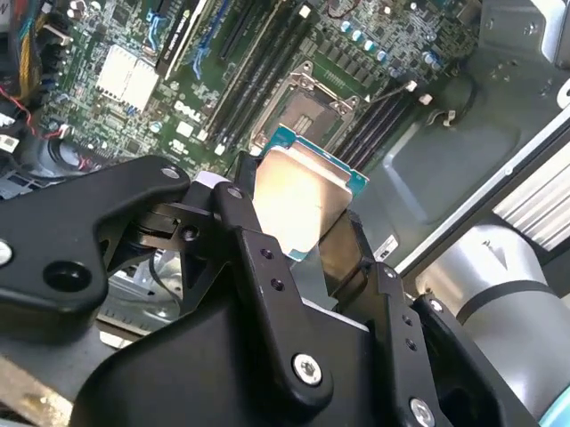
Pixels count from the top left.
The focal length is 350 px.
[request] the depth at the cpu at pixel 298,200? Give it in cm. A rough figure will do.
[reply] 15 centimetres
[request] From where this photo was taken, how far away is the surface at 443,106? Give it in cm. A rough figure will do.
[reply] 32 centimetres
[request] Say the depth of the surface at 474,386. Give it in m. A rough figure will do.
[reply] 0.09 metres
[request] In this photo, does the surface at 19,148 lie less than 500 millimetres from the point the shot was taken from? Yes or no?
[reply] Yes
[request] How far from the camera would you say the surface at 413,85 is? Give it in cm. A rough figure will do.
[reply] 32 centimetres
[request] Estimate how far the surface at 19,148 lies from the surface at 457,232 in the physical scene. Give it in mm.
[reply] 412 millimetres
